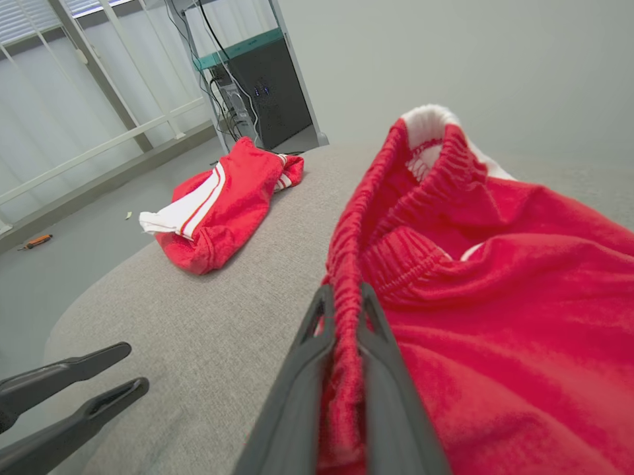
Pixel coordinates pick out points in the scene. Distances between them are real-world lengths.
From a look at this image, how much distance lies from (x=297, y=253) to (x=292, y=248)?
1.2 cm

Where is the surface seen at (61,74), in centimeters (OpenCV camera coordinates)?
(-131.5, -83.9, 177.7)

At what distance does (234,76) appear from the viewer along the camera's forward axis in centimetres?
147.4

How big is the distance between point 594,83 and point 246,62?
139.0 cm

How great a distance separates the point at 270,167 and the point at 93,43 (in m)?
2.06

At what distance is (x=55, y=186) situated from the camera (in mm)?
1871

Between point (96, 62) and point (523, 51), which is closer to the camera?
point (523, 51)

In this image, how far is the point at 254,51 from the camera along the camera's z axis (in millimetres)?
1529

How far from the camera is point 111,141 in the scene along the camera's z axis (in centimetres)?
198.0

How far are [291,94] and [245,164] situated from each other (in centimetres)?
147.0

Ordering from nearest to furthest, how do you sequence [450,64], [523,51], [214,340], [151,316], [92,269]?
1. [214,340]
2. [151,316]
3. [523,51]
4. [450,64]
5. [92,269]

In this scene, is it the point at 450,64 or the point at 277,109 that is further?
the point at 277,109

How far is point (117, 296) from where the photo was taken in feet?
1.17

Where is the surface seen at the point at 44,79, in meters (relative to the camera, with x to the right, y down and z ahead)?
(-1.373, -0.797, 1.739)

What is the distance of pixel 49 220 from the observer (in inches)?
71.61

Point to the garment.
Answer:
(544, 317)

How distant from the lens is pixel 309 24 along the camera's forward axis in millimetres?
793

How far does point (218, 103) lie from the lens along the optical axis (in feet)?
5.24
